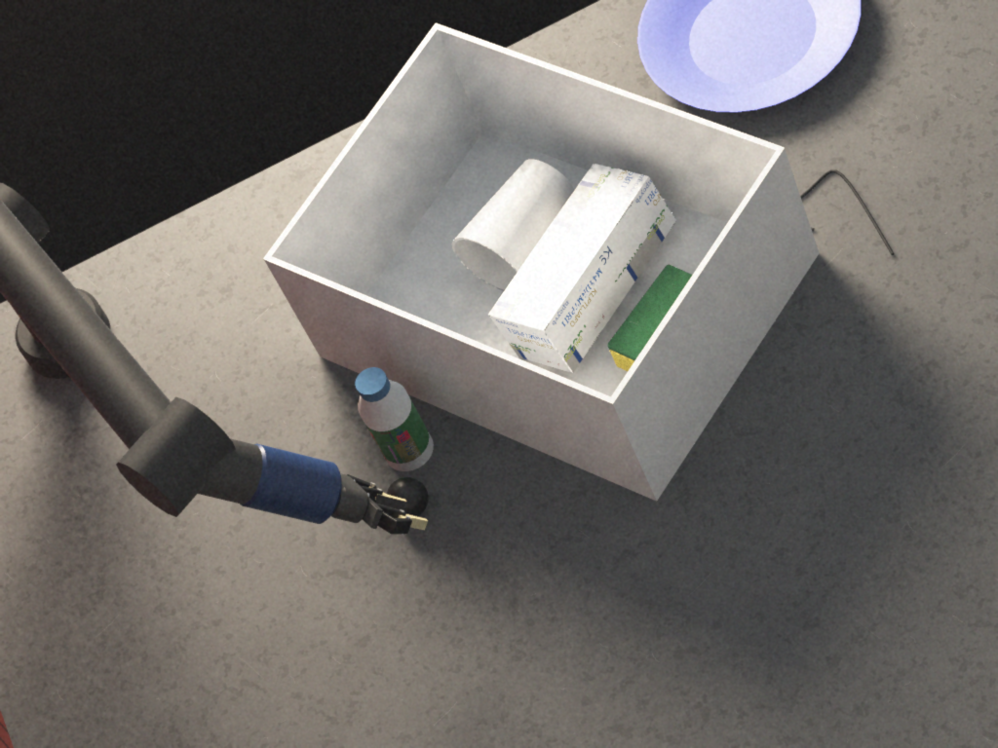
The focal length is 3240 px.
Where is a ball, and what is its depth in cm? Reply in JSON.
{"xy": [410, 495], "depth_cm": 302.1}
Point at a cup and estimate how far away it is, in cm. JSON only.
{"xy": [513, 223], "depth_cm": 310.9}
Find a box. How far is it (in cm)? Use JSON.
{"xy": [583, 267], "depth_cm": 305.2}
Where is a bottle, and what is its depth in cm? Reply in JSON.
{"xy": [393, 421], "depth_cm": 301.3}
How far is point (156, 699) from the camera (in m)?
3.018
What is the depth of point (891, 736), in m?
2.794
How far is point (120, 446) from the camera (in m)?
3.191
